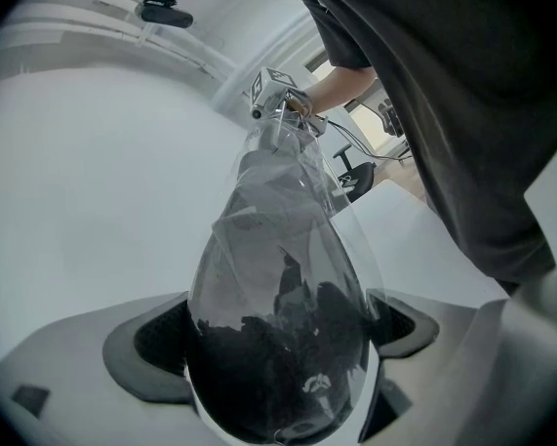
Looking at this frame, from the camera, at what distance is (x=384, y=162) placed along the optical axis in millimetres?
1768

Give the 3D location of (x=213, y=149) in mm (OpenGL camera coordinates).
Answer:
(-436, 486, -876)

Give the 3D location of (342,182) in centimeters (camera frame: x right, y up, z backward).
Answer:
(67.2, 42.9, -143.3)

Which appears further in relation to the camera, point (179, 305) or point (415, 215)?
point (415, 215)

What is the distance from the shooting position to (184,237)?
1.408ft

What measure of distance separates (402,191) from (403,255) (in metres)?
0.22

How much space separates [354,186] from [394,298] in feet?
4.42

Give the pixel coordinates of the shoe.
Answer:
(276,357)

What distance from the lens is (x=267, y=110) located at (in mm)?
220

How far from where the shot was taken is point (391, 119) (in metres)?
1.12

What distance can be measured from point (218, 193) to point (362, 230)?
628 mm

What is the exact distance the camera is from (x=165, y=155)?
0.54 m

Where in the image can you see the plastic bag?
[271, 186]

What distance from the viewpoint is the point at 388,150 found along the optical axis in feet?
5.52

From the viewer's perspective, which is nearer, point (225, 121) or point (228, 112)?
point (225, 121)

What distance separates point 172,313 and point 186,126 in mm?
1150

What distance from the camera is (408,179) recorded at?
1.26 metres

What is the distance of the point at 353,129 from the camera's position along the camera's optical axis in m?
1.77

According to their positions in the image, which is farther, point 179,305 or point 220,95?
point 220,95
